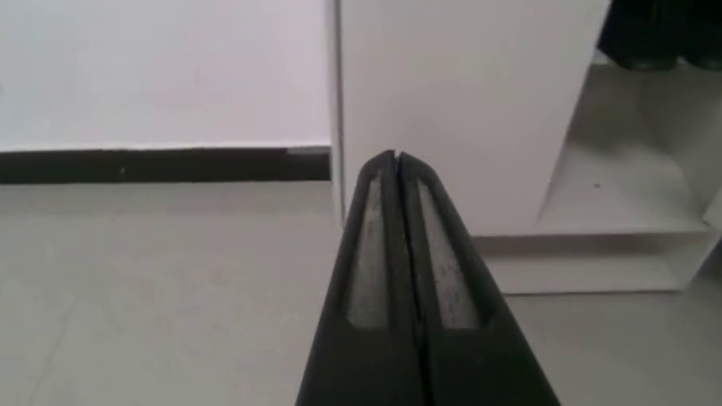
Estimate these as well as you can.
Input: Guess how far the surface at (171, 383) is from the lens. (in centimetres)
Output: 57.6
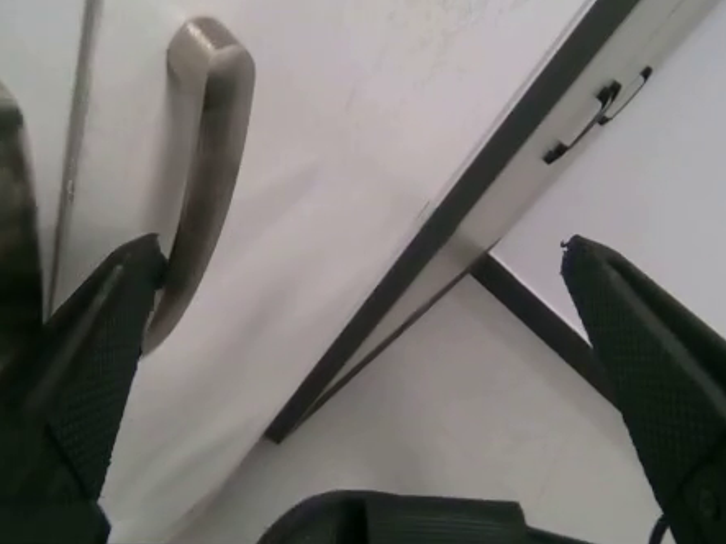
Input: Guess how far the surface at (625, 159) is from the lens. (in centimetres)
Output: 113.3
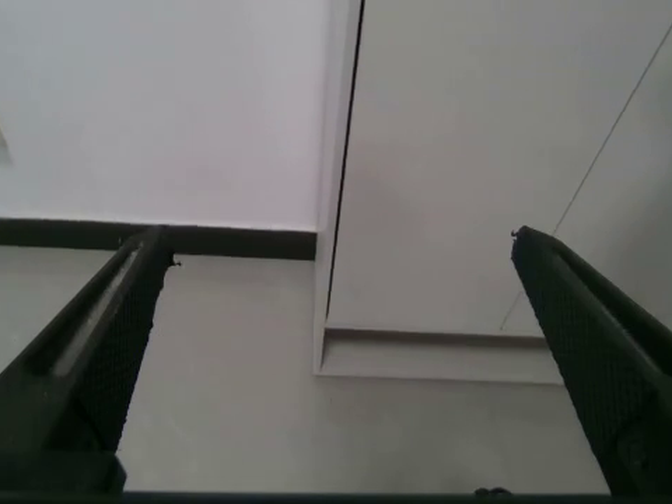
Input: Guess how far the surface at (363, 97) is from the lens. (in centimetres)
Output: 35.0
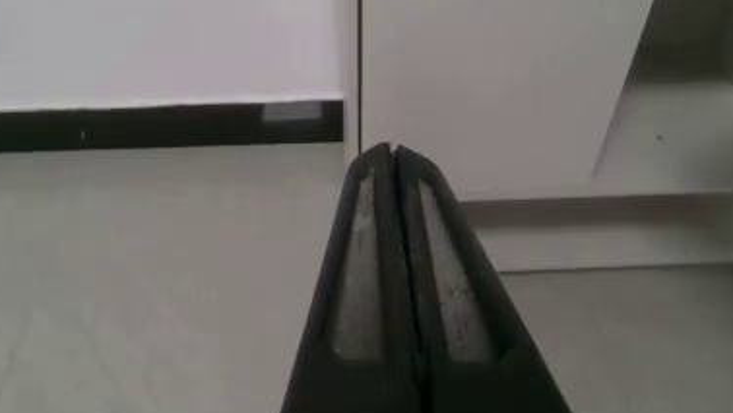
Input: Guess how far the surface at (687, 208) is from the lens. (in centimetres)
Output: 73.2
